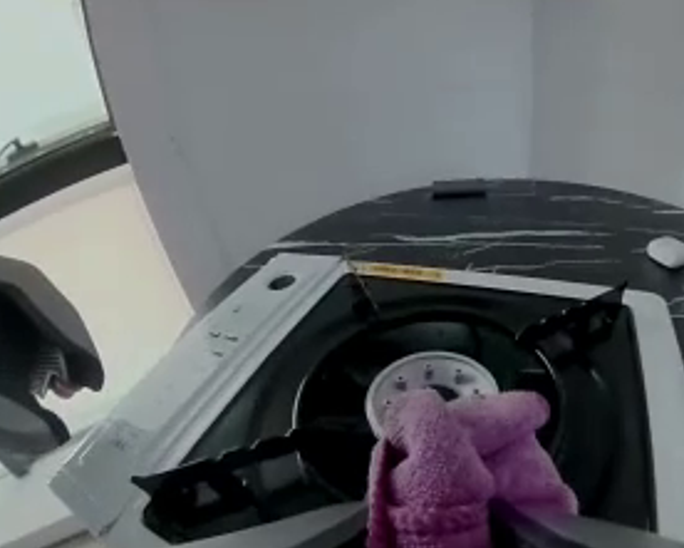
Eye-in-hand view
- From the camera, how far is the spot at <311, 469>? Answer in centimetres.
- Maybe 16 centimetres.
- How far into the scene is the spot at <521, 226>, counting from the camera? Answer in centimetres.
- Estimated at 49 centimetres.
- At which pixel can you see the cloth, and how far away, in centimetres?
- <444, 541>, 7 centimetres
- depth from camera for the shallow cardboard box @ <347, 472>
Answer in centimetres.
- I don't see any shallow cardboard box in this image.
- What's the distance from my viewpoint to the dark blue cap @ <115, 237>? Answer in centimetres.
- There isn't a dark blue cap in this view.
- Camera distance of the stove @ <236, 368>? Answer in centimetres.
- 23 centimetres from the camera.
